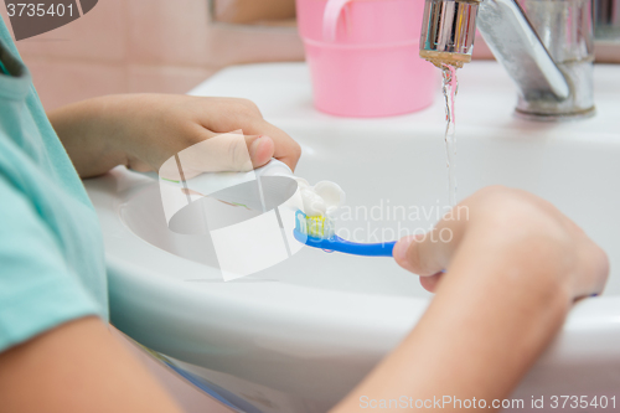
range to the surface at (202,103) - 20.8 inches
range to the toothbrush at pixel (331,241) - 19.1 inches
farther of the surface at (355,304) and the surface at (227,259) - the surface at (227,259)
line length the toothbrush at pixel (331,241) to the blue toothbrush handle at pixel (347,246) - 0.4 inches
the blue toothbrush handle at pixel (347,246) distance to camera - 18.9 inches
